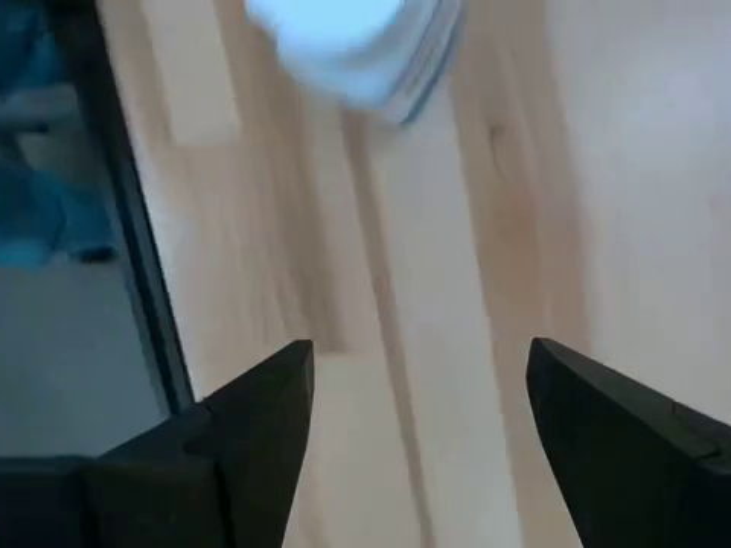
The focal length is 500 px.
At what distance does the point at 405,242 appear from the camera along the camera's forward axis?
20.0 centimetres

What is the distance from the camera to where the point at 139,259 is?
0.232 metres

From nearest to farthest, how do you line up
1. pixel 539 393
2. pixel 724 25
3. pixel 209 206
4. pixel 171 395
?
1. pixel 539 393
2. pixel 724 25
3. pixel 209 206
4. pixel 171 395

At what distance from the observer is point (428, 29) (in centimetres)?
13.4

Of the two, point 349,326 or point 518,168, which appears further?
point 349,326

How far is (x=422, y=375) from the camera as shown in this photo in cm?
20.7

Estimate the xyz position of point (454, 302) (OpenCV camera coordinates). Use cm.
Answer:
(3.6, 1.1, 19.8)

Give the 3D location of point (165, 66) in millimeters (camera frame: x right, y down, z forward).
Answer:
(-85, -89, 213)

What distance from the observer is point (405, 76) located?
138 millimetres

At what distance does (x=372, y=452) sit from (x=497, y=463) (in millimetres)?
54

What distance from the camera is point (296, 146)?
204 mm

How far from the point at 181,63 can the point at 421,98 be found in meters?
0.107

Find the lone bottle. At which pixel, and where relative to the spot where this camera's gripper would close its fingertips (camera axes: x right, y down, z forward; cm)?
[341, 34], offset (-1.9, -7.3, 0.2)

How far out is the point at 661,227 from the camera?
0.572ft

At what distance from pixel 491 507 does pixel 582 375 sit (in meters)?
0.151

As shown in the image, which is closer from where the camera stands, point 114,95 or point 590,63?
point 590,63

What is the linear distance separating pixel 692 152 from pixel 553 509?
0.149 meters

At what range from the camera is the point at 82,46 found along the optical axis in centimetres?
21.8
